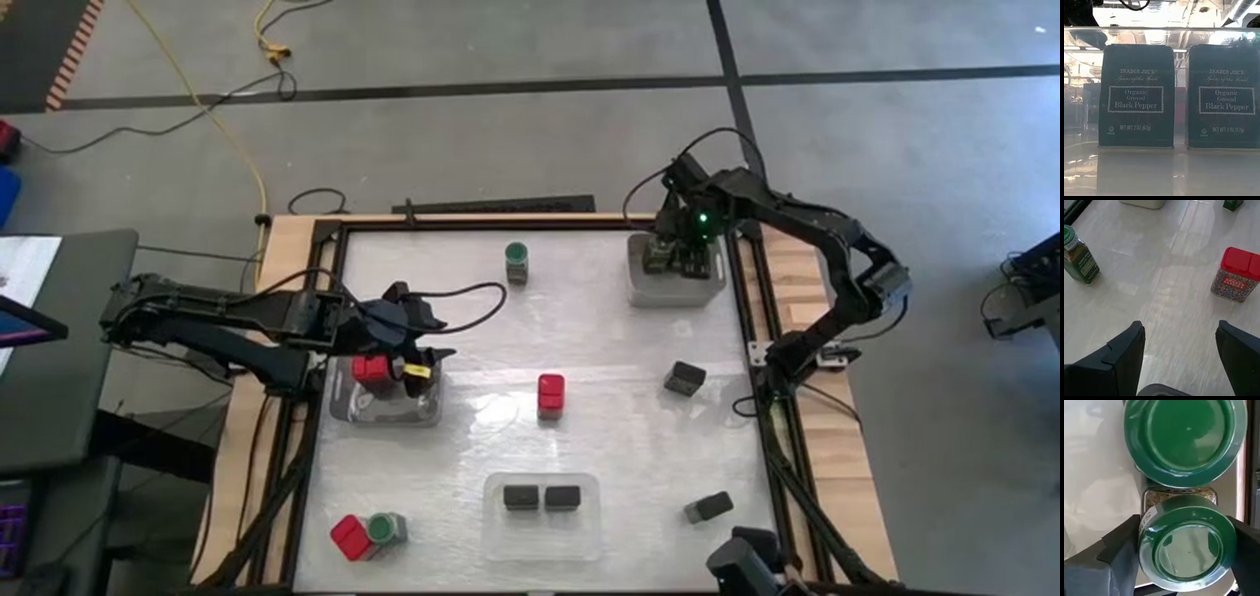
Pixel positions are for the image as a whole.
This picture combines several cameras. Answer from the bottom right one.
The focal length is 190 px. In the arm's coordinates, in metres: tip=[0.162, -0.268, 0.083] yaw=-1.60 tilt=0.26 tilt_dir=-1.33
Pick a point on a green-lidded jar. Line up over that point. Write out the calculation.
Green-lidded jar: pixel (1186, 544)
Where the gripper would land: (1183, 523)
Error right in the image ~ -0.007 m
Error up in the image ~ 0.004 m
Image right, in the arm's axes = (cos(yaw), sin(yaw)) = (cos(-1.60), sin(-1.60)) = (-0.029, -1.000)
Image up, in the arm's axes = (-sin(yaw), cos(yaw)) = (1.000, -0.029)
Move = error right * image right + error up * image up = -0.007 * (-0.029, -1.000) + 0.004 * (1.000, -0.029) = (0.004, 0.007) m
New position = tip + move = (0.162, -0.268) + (0.004, 0.007) = (0.166, -0.261) m
Length of the move = sqrt(0.004**2 + 0.007**2) = 0.008 m
Lined up to begin with (within 0.02 m)? 0.008 < 0.02, so yes
